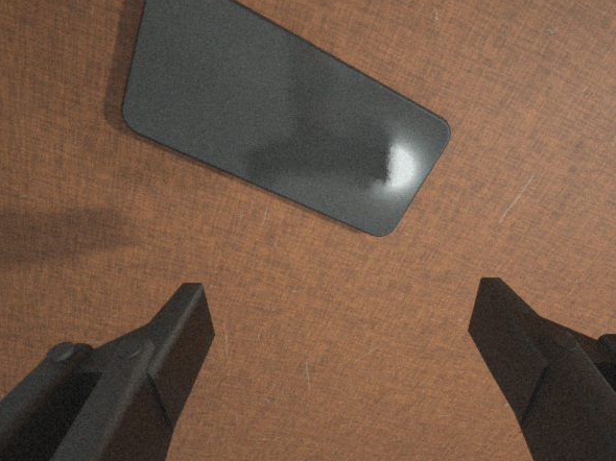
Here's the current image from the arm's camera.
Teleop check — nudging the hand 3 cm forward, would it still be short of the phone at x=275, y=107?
Yes

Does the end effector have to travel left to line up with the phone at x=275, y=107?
Yes

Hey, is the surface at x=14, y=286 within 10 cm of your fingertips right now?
No

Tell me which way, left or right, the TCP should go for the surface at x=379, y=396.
right

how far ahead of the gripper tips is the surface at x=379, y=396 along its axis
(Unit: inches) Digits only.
3.4

